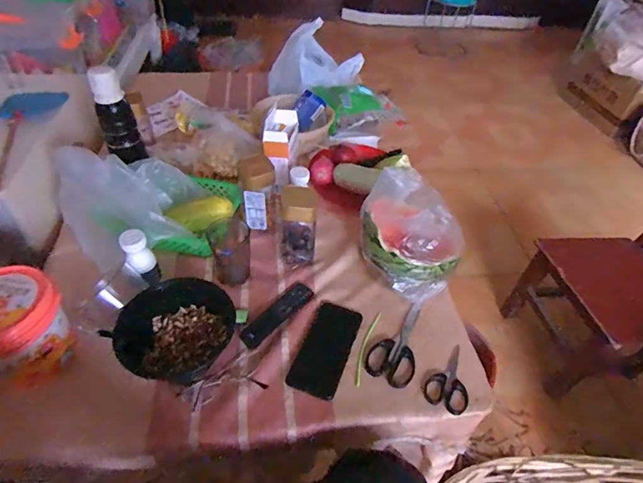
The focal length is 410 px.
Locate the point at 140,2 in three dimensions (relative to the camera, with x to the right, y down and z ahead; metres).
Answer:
(-0.710, -0.936, 1.597)

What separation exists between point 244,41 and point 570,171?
171.3 centimetres

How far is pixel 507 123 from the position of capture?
206.5 cm

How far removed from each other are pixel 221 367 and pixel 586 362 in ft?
2.96

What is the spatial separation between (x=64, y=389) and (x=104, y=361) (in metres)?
0.06

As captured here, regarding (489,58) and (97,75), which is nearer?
(97,75)

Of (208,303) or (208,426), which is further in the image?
(208,303)

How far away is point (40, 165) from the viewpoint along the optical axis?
819 mm

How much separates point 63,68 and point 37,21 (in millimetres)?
152

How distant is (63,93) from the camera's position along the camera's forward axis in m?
0.97

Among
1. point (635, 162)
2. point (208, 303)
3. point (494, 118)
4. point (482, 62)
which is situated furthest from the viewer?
point (482, 62)

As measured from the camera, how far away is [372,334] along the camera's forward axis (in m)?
0.68

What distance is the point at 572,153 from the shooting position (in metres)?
1.90

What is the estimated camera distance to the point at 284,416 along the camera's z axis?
579 mm

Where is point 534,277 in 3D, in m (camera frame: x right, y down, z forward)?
(0.616, 0.103, 1.175)

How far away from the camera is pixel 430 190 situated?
756 millimetres

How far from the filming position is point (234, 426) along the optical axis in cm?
56.5

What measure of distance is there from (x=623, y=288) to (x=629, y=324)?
0.326ft

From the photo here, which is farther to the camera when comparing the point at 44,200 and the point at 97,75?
the point at 44,200

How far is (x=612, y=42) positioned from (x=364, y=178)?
5.945 ft

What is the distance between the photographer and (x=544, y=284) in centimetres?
115.4

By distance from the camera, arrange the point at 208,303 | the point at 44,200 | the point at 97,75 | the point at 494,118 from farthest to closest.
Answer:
1. the point at 494,118
2. the point at 44,200
3. the point at 97,75
4. the point at 208,303

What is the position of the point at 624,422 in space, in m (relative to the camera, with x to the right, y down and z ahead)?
(0.652, 0.390, 0.877)
